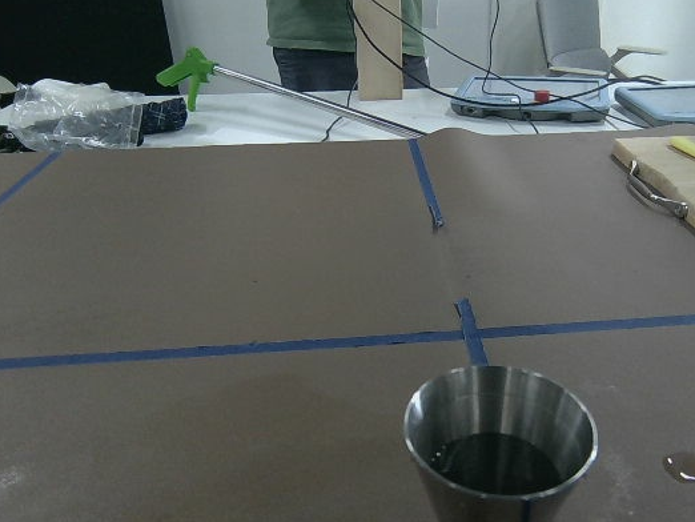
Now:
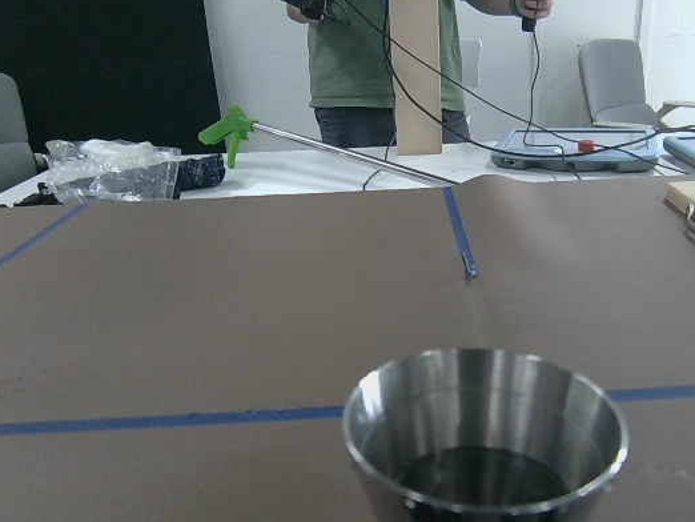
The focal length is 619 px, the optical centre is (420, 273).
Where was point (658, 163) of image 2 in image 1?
[608, 113]
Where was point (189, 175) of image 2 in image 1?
[151, 118]
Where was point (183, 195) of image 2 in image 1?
[146, 139]
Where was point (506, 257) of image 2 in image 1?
[469, 208]
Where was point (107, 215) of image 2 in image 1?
[83, 163]
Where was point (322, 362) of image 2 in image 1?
[311, 302]
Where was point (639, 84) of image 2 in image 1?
[595, 29]
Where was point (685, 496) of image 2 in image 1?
[613, 404]
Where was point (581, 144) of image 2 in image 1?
[537, 94]
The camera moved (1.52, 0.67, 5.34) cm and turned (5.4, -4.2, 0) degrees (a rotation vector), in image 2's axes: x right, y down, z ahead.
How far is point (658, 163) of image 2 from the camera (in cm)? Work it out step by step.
In image 1: (608, 113)
Lens distortion: small
With the camera's turn undone = (608, 113) rotated by (-5.4, 4.2, 0) degrees = (654, 171)
Shift in y = 171 - 163 = 8 px, too small to triangulate
Depth by eye ≈ 112.2 cm
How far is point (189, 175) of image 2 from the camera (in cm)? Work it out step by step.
In image 1: (151, 118)
Lens distortion: small
With the camera's turn undone = (151, 118) rotated by (-5.4, 4.2, 0) degrees = (208, 182)
Shift in x = 208 - 189 = 19 px
Pixels from centre = 208 - 420 = -212 px
Depth = (focal length · move right - pixels from centre · move ahead) / shift = (619 · 1.52 - (-212) · 5.34) / 19 = (940.88 - (-1132.08)) / 19 = 2072.96 / 19 = 109.1 cm
